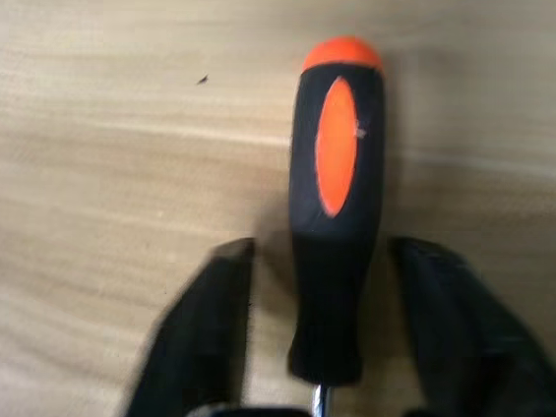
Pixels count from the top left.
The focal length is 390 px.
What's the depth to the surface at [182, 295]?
It's roughly 82 mm from the lens.
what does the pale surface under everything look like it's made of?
wood, or a wood-grain laminate
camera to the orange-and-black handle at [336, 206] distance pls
Close to 96 mm.
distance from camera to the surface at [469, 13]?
Around 124 mm.
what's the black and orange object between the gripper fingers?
looks like a screwdriver
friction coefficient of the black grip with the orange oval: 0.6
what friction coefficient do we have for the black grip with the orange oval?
0.6
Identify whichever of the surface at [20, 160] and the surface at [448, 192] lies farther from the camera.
The surface at [20, 160] is further.
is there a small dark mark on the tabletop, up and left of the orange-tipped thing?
yes, there is
